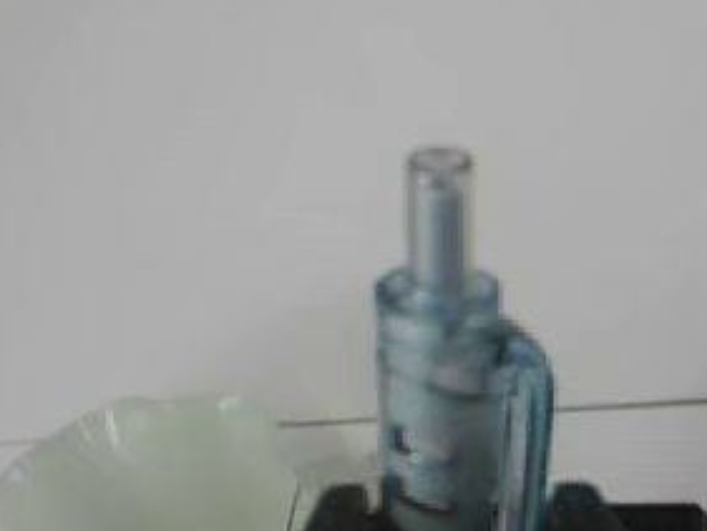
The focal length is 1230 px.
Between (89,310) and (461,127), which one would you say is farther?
(89,310)

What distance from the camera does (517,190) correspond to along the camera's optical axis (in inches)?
19.57

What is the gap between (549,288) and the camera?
18.18 inches

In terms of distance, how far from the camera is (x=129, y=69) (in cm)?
71.8

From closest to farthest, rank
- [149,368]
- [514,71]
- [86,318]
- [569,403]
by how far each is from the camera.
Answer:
[569,403] < [514,71] < [149,368] < [86,318]

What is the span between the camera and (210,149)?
0.63 metres

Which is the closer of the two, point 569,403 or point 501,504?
point 501,504

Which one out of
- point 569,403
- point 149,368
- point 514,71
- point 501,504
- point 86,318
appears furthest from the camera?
point 86,318

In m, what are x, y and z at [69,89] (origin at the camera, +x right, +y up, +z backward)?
(-0.166, 0.103, -0.744)

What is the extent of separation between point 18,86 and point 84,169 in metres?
0.12

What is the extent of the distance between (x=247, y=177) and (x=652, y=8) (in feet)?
0.69

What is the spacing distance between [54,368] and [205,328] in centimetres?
9.5

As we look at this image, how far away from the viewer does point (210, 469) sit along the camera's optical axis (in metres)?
0.47

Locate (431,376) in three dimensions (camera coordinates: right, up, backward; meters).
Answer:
(0.006, -0.009, -0.101)

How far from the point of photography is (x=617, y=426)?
0.42m

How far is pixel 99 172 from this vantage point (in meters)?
0.68

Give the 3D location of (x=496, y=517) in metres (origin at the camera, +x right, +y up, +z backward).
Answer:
(0.012, -0.022, -0.106)

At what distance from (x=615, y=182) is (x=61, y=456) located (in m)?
0.24

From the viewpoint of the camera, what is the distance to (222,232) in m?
0.59

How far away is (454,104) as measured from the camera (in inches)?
21.44

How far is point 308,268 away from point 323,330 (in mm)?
37

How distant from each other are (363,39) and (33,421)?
0.24 metres
